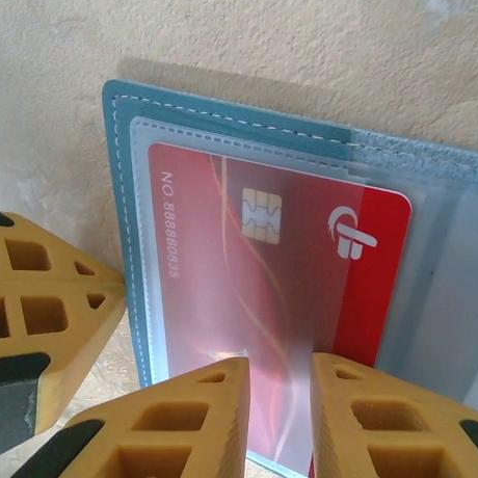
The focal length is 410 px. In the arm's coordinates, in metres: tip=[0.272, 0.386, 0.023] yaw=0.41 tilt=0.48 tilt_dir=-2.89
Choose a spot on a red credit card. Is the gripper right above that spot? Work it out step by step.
Red credit card: at (292, 260)
Spot straight below the gripper: (290, 361)
Gap right in the picture ≈ 0.000 m
Gap up in the picture ≈ 0.028 m
Picture right, in the arm's axes = (cos(yaw), sin(yaw)) = (cos(0.41), sin(0.41)) = (0.917, 0.399)
Picture up, in the arm's axes = (-sin(yaw), cos(yaw)) = (-0.399, 0.917)
Move = gap right * picture right + gap up * picture up = 0.000 * (0.917, 0.399) + 0.028 * (-0.399, 0.917) = (-0.011, 0.026) m
Target = tip + move = (0.272, 0.386) + (-0.011, 0.026) = (0.261, 0.412) m
Distance to move = sqrt((-0.011)^2 + 0.026^2) = 0.028 m
Lined up (within 0.02 m)? 0.028 >= 0.02, so no
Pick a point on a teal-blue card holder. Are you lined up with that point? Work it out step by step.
Teal-blue card holder: at (121, 166)
Spot straight below the gripper: (290, 361)
Gap right in the picture ≈ -0.044 m
Gap up in the picture ≈ 0.044 m
Picture right, in the arm's axes = (cos(yaw), sin(yaw)) = (cos(0.41), sin(0.41)) = (0.917, 0.399)
Picture up, in the arm's axes = (-sin(yaw), cos(yaw)) = (-0.399, 0.917)
Move = gap right * picture right + gap up * picture up = -0.044 * (0.917, 0.399) + 0.044 * (-0.399, 0.917) = (-0.058, 0.023) m
Target = tip + move = (0.272, 0.386) + (-0.058, 0.023) = (0.214, 0.409) m
Distance to move = sqrt((-0.058)^2 + 0.023^2) = 0.062 m
Lined up (within 0.02 m)? 0.062 >= 0.02, so no
